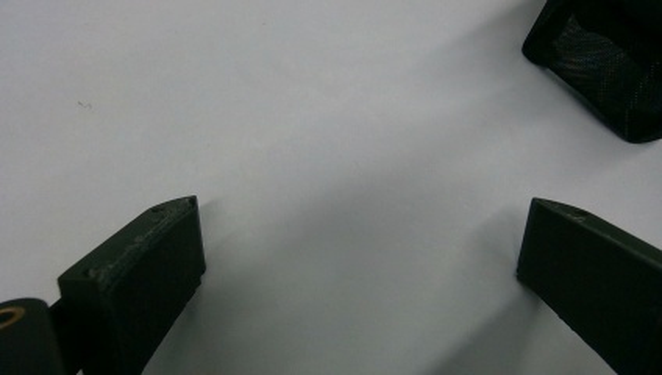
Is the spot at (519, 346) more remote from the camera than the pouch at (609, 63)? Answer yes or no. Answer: No
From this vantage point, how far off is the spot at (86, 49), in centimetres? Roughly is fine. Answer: Looks like 14 centimetres.
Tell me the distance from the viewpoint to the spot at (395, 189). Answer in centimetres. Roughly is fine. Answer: Close to 11 centimetres.
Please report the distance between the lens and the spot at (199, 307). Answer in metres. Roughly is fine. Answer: The depth is 0.09 metres.
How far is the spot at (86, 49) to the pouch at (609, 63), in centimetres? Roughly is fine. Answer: About 20 centimetres.
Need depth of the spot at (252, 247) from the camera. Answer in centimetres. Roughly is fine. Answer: About 10 centimetres from the camera.
